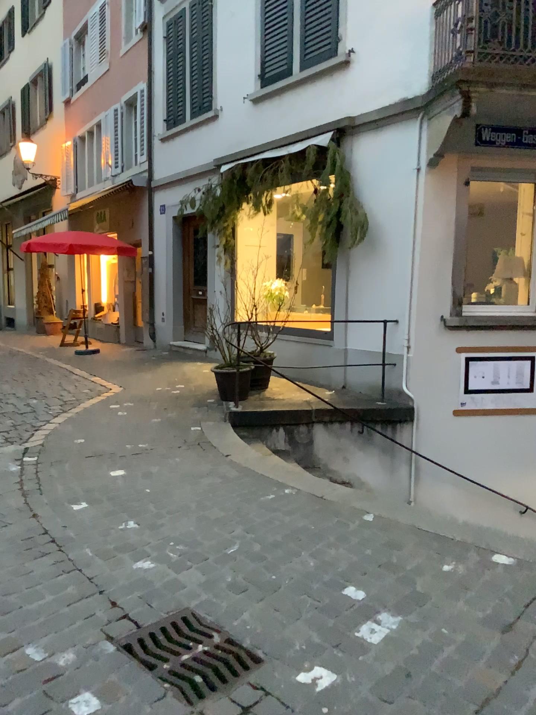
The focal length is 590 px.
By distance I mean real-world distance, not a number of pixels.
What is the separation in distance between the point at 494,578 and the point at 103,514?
2.14 metres

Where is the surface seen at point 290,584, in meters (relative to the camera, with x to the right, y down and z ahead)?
(0.11, 1.08, 2.73)

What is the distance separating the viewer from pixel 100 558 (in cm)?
294

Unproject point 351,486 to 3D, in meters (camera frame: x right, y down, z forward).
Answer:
(0.57, 0.91, 3.94)

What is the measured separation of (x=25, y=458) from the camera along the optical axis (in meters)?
4.45

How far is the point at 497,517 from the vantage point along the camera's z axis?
3.32 m

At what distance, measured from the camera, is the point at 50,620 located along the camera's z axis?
7.95ft

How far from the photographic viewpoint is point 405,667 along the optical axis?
7.11 ft

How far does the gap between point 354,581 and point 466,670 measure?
685mm

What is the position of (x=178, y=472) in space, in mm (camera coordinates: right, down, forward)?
(-626, 868, 4195)

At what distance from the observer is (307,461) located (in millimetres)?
4473

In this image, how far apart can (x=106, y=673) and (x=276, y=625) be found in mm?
692

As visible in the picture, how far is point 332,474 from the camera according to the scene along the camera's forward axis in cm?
418

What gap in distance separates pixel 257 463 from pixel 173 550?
145 cm

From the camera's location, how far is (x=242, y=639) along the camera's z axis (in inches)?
92.8

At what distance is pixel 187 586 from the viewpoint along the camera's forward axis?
2713 millimetres
